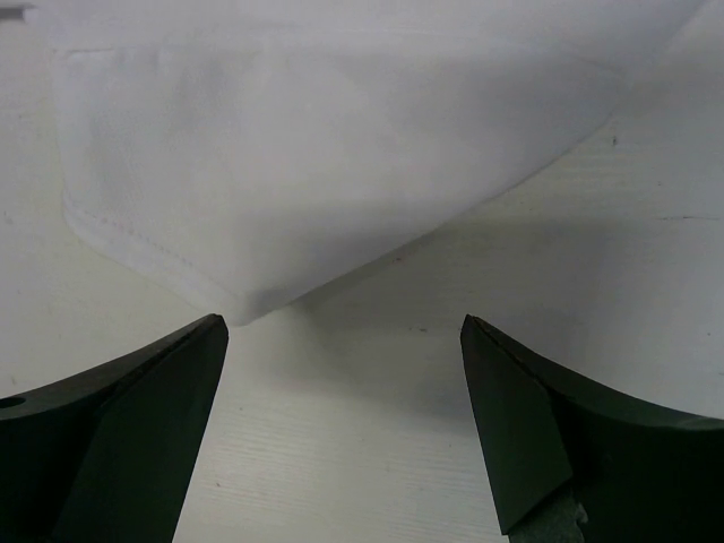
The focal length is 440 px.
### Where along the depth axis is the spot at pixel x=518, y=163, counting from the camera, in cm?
13.8 cm

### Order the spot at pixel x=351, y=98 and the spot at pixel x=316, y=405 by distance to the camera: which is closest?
the spot at pixel x=351, y=98

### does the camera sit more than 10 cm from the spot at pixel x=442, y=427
yes

